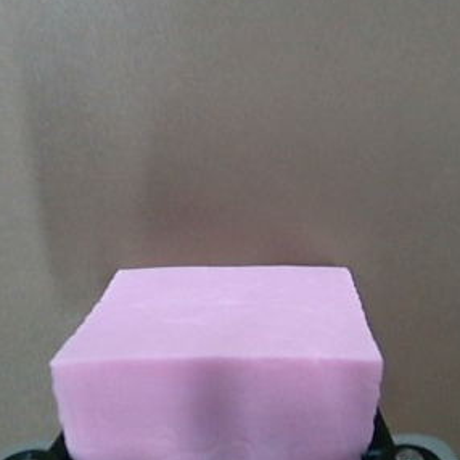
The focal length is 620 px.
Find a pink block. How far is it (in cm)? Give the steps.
Location: (217, 388)
Edge pixels: (60, 411), (373, 411)
Apparent size = 373 - 60 = 313 px
Physical size ≈ 5.9 cm
Depth = focal length · physical size / apparent size = 620 · 5.9 / 313 = 11.7 cm
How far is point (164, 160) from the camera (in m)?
0.17
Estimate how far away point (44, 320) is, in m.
0.17
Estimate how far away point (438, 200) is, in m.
0.17
